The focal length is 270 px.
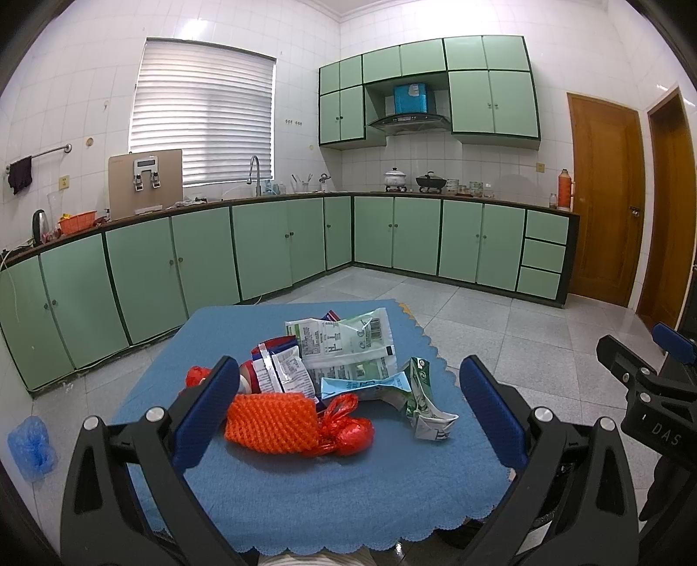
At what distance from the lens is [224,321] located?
0.590 metres

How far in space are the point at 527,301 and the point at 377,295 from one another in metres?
1.277

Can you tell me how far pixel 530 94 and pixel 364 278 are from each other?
2279 mm

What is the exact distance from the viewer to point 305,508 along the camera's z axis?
7.76 inches

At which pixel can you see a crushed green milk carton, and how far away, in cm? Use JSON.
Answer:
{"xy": [424, 400], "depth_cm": 30.8}

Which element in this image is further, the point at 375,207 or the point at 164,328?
the point at 375,207

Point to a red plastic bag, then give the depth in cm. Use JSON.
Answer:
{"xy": [348, 430], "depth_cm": 26.9}

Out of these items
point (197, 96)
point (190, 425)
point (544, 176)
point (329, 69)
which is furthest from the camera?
point (329, 69)

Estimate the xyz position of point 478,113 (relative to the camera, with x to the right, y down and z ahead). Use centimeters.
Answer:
(107.0, -144.1, 172.5)

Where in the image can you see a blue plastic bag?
(32, 440)

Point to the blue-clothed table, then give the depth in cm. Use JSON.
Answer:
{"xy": [304, 492], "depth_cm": 21.7}

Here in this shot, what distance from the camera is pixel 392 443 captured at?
28.3 cm

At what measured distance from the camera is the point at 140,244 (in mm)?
1141

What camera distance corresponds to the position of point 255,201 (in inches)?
67.97

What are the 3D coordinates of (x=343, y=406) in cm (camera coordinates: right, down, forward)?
(-0.9, 14.3, 29.3)

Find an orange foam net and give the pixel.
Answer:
(270, 420)

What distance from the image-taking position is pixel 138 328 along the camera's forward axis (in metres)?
1.201

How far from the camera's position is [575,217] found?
1444 mm

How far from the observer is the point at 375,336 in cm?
40.5

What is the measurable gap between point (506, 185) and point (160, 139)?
3052 millimetres

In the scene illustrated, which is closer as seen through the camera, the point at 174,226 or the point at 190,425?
the point at 190,425

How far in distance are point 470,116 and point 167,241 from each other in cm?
243.8
